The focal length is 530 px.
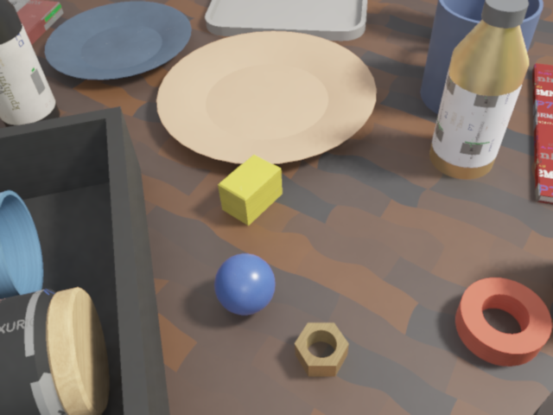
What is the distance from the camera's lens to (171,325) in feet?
1.308

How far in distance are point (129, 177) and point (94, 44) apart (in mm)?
327

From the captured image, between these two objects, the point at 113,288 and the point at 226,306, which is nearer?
the point at 226,306

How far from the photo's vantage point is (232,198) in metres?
0.446

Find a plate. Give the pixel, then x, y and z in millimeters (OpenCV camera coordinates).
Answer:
[117,40], at (-198, -208, 664)

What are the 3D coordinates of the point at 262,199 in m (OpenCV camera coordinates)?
(-0.012, -0.007, 0.457)

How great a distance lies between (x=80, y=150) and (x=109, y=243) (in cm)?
8.6

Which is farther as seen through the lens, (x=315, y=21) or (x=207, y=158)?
(x=315, y=21)

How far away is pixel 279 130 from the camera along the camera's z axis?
536 mm

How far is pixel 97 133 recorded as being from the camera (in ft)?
1.497

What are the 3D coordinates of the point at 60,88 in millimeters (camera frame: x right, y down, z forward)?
(-246, -135, 608)

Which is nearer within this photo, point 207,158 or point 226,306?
point 226,306

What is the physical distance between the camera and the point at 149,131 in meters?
0.550

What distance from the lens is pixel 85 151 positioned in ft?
1.531

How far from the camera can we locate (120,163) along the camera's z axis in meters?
0.409

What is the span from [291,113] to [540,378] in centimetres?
33.0

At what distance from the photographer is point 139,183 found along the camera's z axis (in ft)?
1.556

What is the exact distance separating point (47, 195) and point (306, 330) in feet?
0.909
